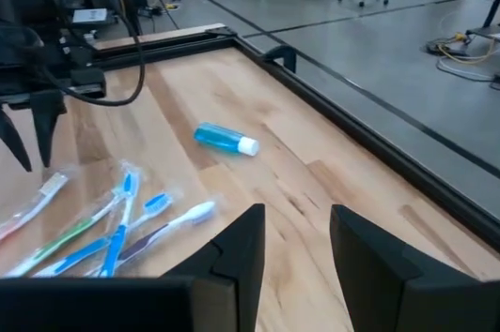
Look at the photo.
**Lateral offset, tool tip to the white cap at 248,146 in centimetres? Just the number. Positive means right.**
-3.9

**How far into the scene is the white cap at 248,146, counting from the camera in centimetres? Just the number.**
40.9

